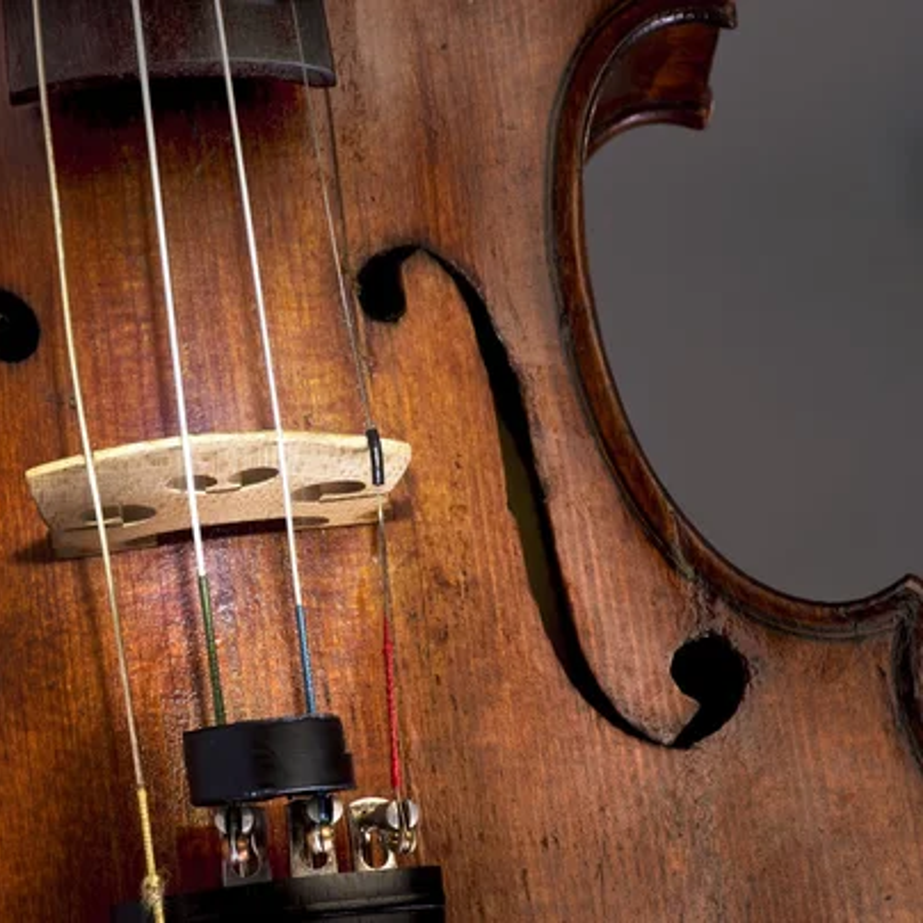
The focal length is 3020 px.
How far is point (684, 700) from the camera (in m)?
0.356
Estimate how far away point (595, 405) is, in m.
0.371
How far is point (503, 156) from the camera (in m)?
0.389
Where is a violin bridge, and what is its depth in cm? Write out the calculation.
Pixel: (215, 483)
Endpoints: (37, 506), (407, 464)
Span in pixels = sqrt((407 - 37)^2 + (506 - 464)^2) = 372 px
Actual span ≈ 4.3 cm
Depth = focal length * actual span / span in pixels = 3020 * 4.3 / 372 = 34.9 cm
